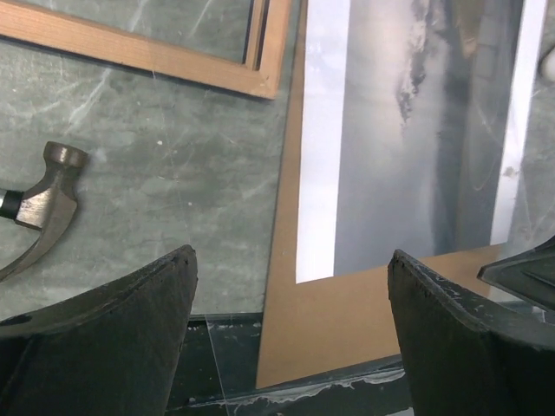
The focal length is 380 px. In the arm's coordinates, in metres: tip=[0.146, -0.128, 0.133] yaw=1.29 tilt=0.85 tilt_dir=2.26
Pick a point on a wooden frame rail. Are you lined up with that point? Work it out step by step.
Wooden frame rail: pixel (23, 22)
Spot straight below the gripper: (197, 200)
Offset right in the image ≈ -0.083 m
Offset up in the image ≈ 0.098 m
Image right, in the arm's axes = (cos(yaw), sin(yaw)) = (cos(1.29), sin(1.29)) = (0.277, 0.961)
Image up, in the arm's axes = (-sin(yaw), cos(yaw)) = (-0.961, 0.277)
Move = offset right × image right + offset up × image up = -0.083 × (0.277, 0.961) + 0.098 × (-0.961, 0.277) = (-0.117, -0.053) m
Target = tip + move = (0.146, -0.128) + (-0.117, -0.053) = (0.029, -0.181) m
Length of the move = √((-0.117)² + (-0.053)²) = 0.128 m
Lined up (within 0.02 m)? 0.128 ≥ 0.02, so no
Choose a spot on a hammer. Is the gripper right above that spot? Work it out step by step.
Hammer: pixel (42, 207)
Spot straight below the gripper: (197, 200)
Offset right in the image ≈ -0.087 m
Offset up in the image ≈ 0.007 m
Image right, in the arm's axes = (cos(yaw), sin(yaw)) = (cos(1.29), sin(1.29)) = (0.277, 0.961)
Image up, in the arm's axes = (-sin(yaw), cos(yaw)) = (-0.961, 0.277)
Move = offset right × image right + offset up × image up = -0.087 × (0.277, 0.961) + 0.007 × (-0.961, 0.277) = (-0.031, -0.082) m
Target = tip + move = (0.146, -0.128) + (-0.031, -0.082) = (0.115, -0.210) m
Length of the move = √((-0.031)² + (-0.082)²) = 0.088 m
Lined up (within 0.02 m)? 0.088 ≥ 0.02, so no
